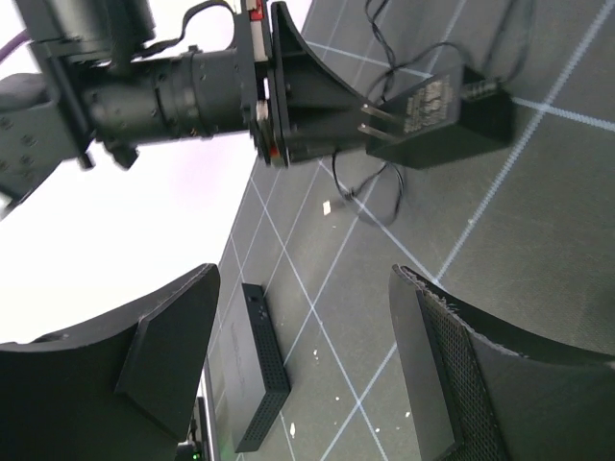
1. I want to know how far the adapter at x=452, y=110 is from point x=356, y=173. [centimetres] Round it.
14 centimetres.
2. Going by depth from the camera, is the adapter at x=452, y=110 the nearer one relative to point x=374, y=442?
Yes.
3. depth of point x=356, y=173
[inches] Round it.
13 inches.
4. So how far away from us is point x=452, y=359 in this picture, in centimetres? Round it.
9 centimetres.
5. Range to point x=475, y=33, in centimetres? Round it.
24 centimetres.
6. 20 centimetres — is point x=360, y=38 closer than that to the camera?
No.
